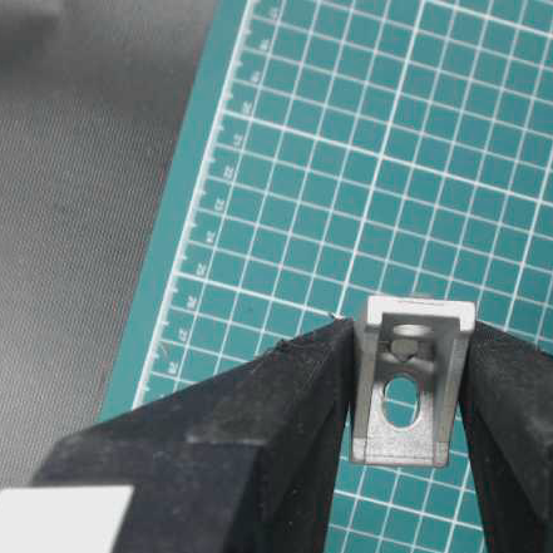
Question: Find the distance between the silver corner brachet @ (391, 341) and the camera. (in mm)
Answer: ~153 mm

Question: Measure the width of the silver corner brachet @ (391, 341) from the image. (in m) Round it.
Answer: ~0.02 m

